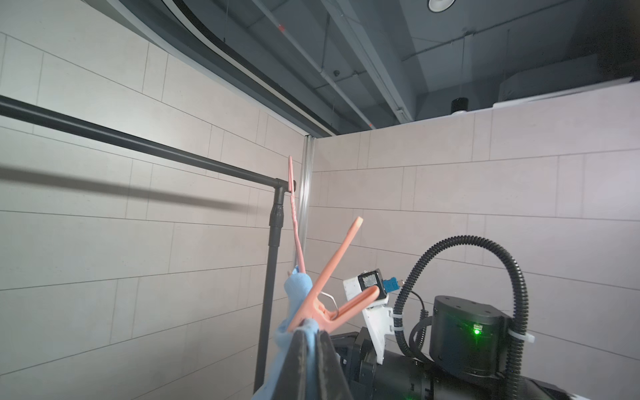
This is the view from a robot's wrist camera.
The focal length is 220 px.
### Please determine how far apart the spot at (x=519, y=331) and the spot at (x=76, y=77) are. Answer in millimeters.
Around 724 millimeters

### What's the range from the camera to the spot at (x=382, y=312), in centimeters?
Around 26.2 centimeters

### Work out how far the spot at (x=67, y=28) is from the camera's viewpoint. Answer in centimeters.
Around 38.9 centimeters

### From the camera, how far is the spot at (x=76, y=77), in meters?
Around 0.402 meters

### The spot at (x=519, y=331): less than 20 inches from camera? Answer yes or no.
Yes

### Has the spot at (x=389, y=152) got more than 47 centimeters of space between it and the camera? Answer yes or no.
Yes

